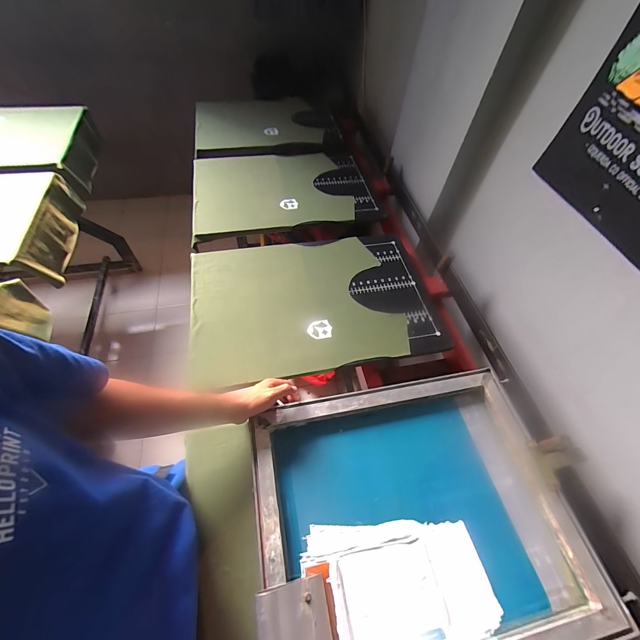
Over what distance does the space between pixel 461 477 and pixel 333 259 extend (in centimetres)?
57.2

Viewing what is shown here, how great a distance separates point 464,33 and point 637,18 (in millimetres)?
435

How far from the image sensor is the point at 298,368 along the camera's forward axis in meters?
0.646

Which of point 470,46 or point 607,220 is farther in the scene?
point 470,46

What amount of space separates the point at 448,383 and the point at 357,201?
63.4 cm

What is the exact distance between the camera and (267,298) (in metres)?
0.744

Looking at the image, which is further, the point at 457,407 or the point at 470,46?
the point at 470,46

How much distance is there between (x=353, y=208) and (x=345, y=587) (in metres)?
0.899

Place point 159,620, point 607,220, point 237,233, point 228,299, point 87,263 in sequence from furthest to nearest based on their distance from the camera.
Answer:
1. point 87,263
2. point 237,233
3. point 228,299
4. point 607,220
5. point 159,620

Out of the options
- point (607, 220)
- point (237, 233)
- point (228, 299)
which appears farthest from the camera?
point (237, 233)

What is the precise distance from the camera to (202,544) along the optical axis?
471 mm

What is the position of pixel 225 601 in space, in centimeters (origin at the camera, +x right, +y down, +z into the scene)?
(-13.8, 41.0, 43.6)

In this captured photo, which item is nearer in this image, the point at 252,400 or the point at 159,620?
the point at 159,620

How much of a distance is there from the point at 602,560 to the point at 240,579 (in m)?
0.581

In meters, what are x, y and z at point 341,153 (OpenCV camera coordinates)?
(0.085, -0.660, 1.187)

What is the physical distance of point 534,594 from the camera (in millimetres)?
449

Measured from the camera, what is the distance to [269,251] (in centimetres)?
82.8

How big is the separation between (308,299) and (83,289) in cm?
143.3

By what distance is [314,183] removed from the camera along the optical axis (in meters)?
0.993

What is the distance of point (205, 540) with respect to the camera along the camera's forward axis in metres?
0.474

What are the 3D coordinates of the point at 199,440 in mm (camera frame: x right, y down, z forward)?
(-224, 224, 555)

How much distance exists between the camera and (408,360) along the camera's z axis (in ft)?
2.569

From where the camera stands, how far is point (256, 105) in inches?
46.88
